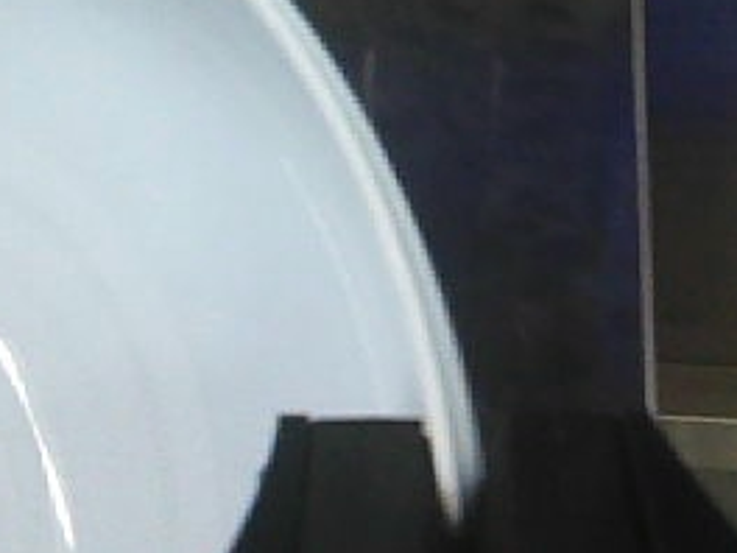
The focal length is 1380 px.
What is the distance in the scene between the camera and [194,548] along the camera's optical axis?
16.2 centimetres

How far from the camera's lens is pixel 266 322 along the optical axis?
162 millimetres

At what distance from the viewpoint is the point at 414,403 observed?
5.10 inches

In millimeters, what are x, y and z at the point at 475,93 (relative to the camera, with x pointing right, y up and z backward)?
(33, 56, -423)

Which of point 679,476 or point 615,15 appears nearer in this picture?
point 679,476

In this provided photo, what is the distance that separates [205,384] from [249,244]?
0.061 ft

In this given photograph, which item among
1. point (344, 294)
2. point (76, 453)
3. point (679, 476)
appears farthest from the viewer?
point (76, 453)

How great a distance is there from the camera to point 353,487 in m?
0.107

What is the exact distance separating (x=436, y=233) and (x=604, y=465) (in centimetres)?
27.7

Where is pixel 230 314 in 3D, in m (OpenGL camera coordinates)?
(-0.016, -0.004, -0.167)

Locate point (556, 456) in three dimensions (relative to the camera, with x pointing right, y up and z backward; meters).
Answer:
(0.014, -0.014, -0.108)

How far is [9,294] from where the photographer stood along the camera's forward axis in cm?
18.6

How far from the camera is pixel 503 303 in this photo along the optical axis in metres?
0.373

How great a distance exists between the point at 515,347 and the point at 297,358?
0.212 meters

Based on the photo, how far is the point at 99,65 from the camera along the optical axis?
0.176 meters

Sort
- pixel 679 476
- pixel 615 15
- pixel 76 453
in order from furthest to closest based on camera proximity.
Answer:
pixel 615 15
pixel 76 453
pixel 679 476

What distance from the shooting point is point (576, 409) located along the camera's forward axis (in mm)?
350

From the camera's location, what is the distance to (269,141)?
0.155 metres

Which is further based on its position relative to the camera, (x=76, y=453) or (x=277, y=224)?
(x=76, y=453)

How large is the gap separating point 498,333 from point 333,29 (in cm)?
13.0

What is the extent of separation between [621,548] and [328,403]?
0.184 feet

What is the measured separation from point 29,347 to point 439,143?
0.241 meters

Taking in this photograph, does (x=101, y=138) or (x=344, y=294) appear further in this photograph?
(x=101, y=138)
